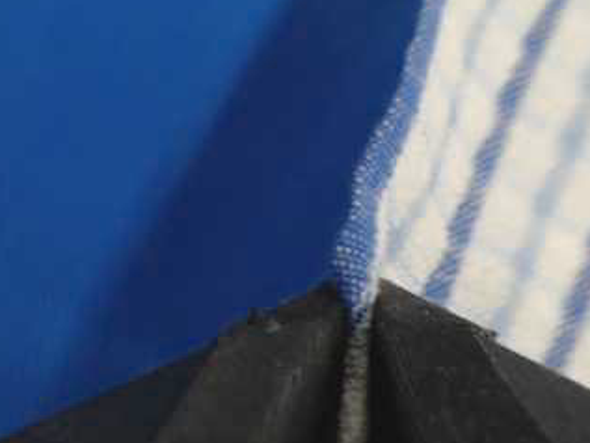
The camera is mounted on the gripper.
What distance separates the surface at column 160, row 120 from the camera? approximately 22.2 centimeters
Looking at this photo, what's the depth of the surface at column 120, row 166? approximately 21.9 centimeters
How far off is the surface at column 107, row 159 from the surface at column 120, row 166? approximately 0.3 centimeters
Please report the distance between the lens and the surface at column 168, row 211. approximately 21.6 centimeters
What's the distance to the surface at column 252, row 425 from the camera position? approximately 10.4 centimeters
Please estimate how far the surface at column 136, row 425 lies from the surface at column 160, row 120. approximately 12.5 centimeters
